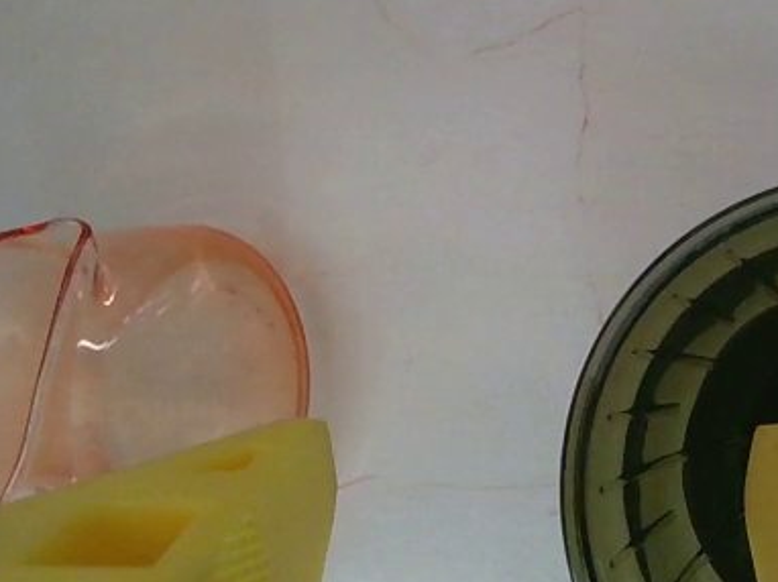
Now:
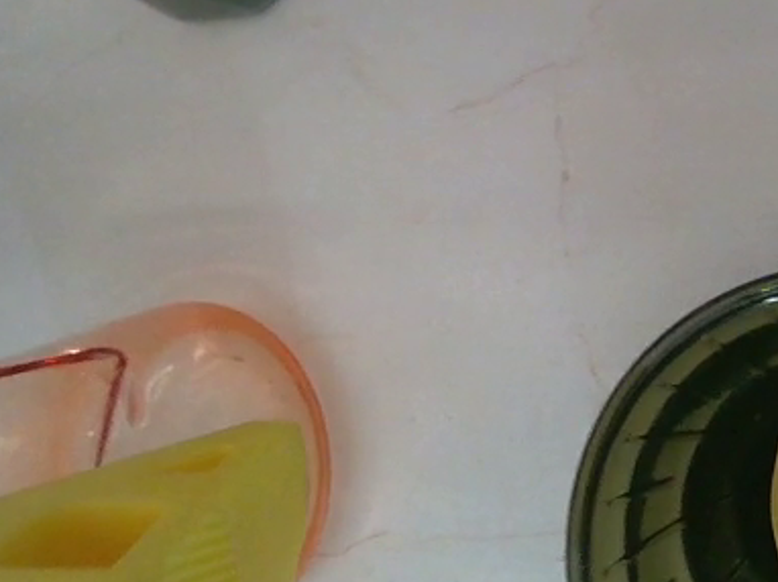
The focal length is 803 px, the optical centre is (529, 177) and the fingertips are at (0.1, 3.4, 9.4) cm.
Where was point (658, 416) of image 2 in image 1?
[669, 331]
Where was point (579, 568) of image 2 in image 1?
[574, 490]
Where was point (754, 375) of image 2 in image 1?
[773, 304]
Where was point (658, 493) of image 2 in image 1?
[662, 418]
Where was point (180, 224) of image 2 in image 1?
[187, 151]
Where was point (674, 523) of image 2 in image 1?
[676, 453]
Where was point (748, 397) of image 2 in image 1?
[764, 329]
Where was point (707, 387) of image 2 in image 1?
[722, 309]
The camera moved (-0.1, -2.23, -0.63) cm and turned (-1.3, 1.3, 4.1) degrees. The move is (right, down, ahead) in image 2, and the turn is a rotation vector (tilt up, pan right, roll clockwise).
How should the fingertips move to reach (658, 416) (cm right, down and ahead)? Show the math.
Same point in image 1: (669, 331)
Lens distortion: small
Without the rotation = (669, 331) rotated by (1.3, -1.3, -4.1) degrees = (660, 302)
Parallax in y = 302 - 416 = -114 px
Pixels from centre = 302 - 177 = 125 px
Depth = (focal length * move down - pixels from centre * move ahead) / parallax = (803 * (-2.23) - 125 * (-0.63)) / (-114) = (-1790.69 - (-78.75)) / (-114) = -1711.94 / (-114) = 15.0 cm
Right of the camera = (x - centre x) * depth / focal length = (658 - 529) * 15.0 / 803 = 2.4 cm
Down from the camera = (y - centre y) * depth / focal length = (416 - 177) * 15.0 / 803 = 4.5 cm
From the fingertips = (right, down, depth) - fingertips = (2.4, 4.5, 15.0) - (0.1, 3.4, 9.4) = (2.3, 1.1, 5.6) cm
Between the fingers? no
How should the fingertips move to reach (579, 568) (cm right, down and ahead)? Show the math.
Same point in image 1: (574, 490)
Lens distortion: small
Without the rotation = (574, 490) rotated by (1.3, -1.3, -4.1) degrees = (577, 465)
Parallax in y = 465 - 568 = -103 px
Pixels from centre = 465 - 177 = 288 px
Depth = (focal length * move down - pixels from centre * move ahead) / parallax = (803 * (-2.23) - 288 * (-0.63)) / (-103) = (-1790.69 - (-181.44)) / (-103) = -1609.25 / (-103) = 15.6 cm
Right of the camera = (x - centre x) * depth / focal length = (579 - 529) * 15.6 / 803 = 1.0 cm
Down from the camera = (y - centre y) * depth / focal length = (568 - 177) * 15.6 / 803 = 7.6 cm
From the fingertips = (right, down, depth) - fingertips = (1.0, 7.6, 15.6) - (0.1, 3.4, 9.4) = (0.9, 4.2, 6.2) cm
Between the fingers? no
